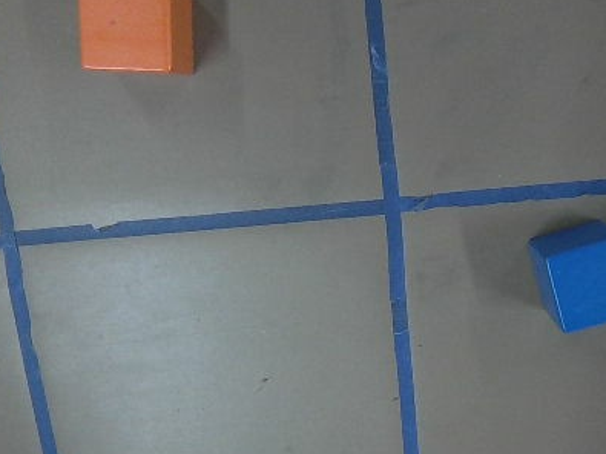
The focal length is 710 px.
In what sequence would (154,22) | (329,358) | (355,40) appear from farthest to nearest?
(329,358), (355,40), (154,22)

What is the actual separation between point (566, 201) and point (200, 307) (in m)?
0.246

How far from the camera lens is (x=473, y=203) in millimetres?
445

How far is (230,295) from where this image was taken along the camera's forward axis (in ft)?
1.544

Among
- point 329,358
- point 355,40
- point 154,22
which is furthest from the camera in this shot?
point 329,358

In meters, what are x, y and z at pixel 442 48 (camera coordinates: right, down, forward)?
(0.084, -0.108, 0.430)

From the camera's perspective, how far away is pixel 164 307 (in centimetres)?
47.7

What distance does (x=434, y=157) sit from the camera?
0.442 meters

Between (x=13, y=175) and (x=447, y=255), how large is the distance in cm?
27.8

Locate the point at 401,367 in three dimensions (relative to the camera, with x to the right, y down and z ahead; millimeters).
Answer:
(65, 94, 469)

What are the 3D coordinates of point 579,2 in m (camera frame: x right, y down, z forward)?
(0.164, -0.134, 0.418)

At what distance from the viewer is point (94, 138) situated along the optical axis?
461 mm

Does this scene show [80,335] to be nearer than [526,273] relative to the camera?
No

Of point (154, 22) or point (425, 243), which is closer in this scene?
point (154, 22)

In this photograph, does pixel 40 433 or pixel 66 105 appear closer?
pixel 66 105

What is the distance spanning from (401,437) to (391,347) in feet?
0.216

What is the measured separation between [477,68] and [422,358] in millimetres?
189

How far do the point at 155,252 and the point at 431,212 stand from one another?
0.586 ft

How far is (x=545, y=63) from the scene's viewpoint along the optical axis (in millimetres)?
426

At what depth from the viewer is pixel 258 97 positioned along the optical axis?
0.447 metres

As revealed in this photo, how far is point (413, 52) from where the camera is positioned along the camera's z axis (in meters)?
0.433

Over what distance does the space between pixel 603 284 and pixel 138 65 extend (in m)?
0.287

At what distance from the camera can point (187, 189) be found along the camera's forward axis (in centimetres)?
46.1
